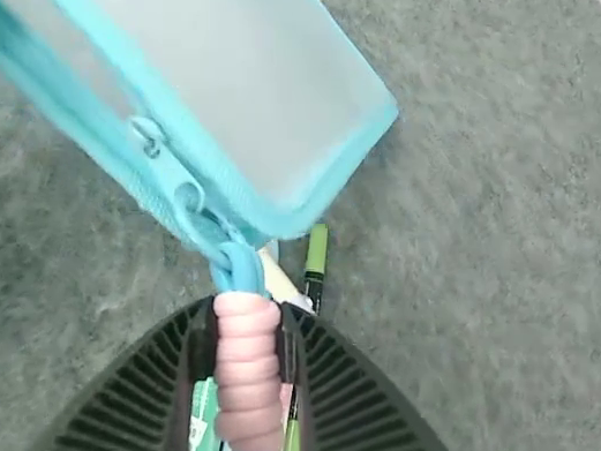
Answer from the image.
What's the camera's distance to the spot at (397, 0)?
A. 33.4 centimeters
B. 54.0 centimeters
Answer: A.
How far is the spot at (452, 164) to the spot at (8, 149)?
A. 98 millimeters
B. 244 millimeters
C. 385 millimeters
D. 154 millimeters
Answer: B.
